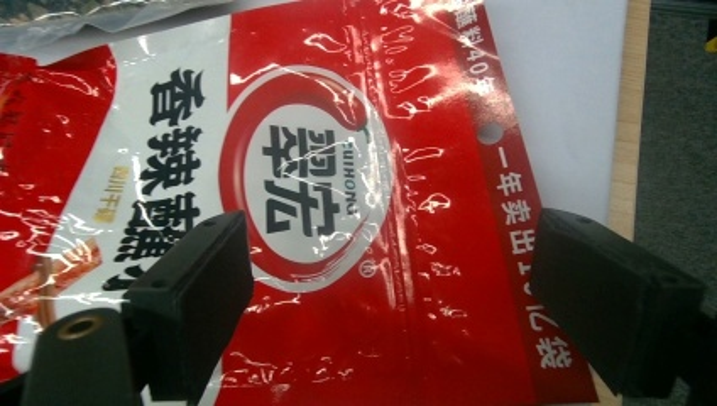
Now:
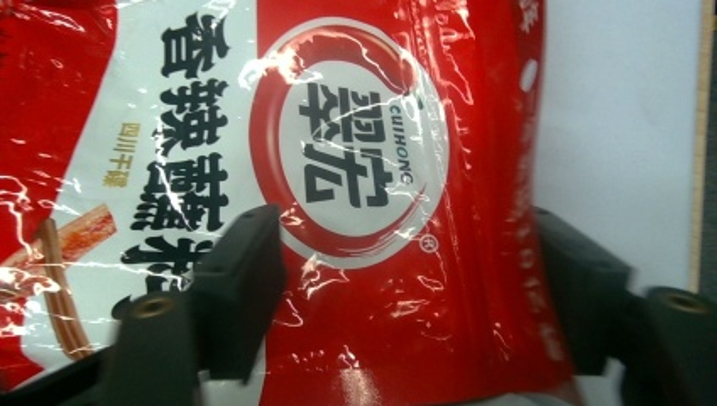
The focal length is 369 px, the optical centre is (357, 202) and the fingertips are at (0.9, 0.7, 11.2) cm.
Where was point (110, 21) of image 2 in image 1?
[109, 79]
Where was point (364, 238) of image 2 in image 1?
[313, 265]
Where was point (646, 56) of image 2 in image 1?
[572, 95]
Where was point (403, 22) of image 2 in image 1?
[356, 65]
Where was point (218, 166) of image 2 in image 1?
[192, 204]
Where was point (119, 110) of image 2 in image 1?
[111, 156]
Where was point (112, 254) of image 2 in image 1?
[96, 283]
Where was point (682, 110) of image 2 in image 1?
[601, 143]
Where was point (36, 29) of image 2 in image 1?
[47, 90]
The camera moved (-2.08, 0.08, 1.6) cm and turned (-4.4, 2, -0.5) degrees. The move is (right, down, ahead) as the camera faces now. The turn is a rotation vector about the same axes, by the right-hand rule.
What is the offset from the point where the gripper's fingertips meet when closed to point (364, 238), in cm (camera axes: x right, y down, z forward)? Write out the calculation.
In image 1: (313, 265)
Lens distortion: small
With the camera's turn undone = (313, 265) rotated by (4.4, -2, 0.5) degrees = (300, 236)
Shift in x = 300 - 364 = -64 px
Pixels from centre = 300 - 357 = -57 px
Depth = (focal length × move right - pixels from centre × move ahead) / shift = (369 × (-2.08) - (-57) × 1.6) / (-64) = (-767.52 - (-91.2)) / (-64) = -676.32 / (-64) = 10.6 cm
Right of the camera = (x - centre x) × depth / focal length = (364 - 357) × 10.6 / 369 = 0.2 cm
Down from the camera = (y - centre y) × depth / focal length = (238 - 202) × 10.6 / 369 = 1.0 cm
From the fingertips = (right, down, depth) - fingertips = (0.2, 1.0, 10.6) - (0.9, 0.7, 11.2) = (-0.7, 0.3, -0.6) cm
Is that point where the fingertips would close? yes
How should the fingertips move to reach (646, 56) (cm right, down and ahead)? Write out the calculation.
In image 1: (572, 95)
Lens distortion: small
With the camera's turn undone = (572, 95) rotated by (4.4, -2, 0.5) degrees = (561, 68)
Shift in x = 561 - 646 = -85 px
Pixels from centre = 561 - 357 = 204 px
Depth = (focal length × move right - pixels from centre × move ahead) / shift = (369 × (-2.08) - 204 × 1.6) / (-85) = (-767.52 - 326.4) / (-85) = -1093.92 / (-85) = 12.9 cm
Right of the camera = (x - centre x) × depth / focal length = (646 - 357) × 12.9 / 369 = 10.1 cm
Down from the camera = (y - centre y) × depth / focal length = (56 - 202) × 12.9 / 369 = -5.1 cm
From the fingertips = (right, down, depth) - fingertips = (10.1, -5.1, 12.9) - (0.9, 0.7, 11.2) = (9.2, -5.8, 1.7) cm
Is that point where the fingertips would close? no
